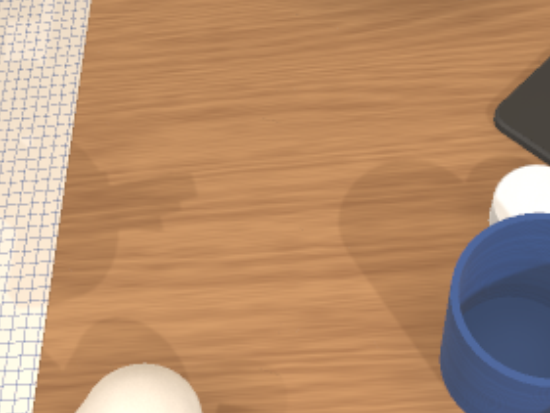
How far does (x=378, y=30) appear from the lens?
1.384 ft

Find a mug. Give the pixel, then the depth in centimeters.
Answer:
(543, 327), 30.2 centimeters

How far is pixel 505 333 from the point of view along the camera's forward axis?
30.4 centimetres

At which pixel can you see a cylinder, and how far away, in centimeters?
[537, 194], 32.1 centimeters

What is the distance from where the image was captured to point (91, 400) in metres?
0.279

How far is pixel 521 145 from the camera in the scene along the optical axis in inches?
14.12

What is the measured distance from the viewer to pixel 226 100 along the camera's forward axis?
0.414m
